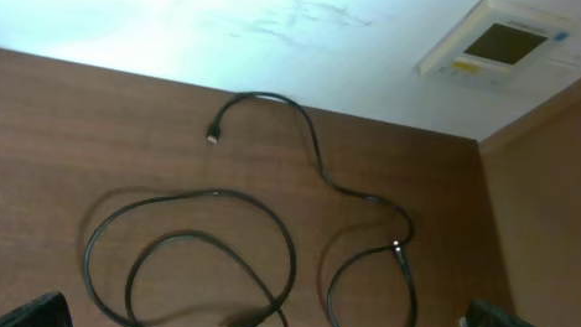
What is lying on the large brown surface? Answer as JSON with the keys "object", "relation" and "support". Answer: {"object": "black cable", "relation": "on", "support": "brown surface"}
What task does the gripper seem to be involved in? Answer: Handling or tidying a cable
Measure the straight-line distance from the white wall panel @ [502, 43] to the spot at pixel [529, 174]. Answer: ~25.4 centimeters
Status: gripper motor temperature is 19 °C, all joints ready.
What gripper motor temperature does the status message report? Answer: 19 °C
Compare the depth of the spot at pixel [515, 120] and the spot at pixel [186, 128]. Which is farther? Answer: the spot at pixel [515, 120]
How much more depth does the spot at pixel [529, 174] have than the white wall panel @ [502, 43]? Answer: ~15.3 centimeters
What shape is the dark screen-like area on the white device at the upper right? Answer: Four-sided, roughly rectangular
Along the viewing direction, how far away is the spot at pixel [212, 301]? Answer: ~46.8 centimeters
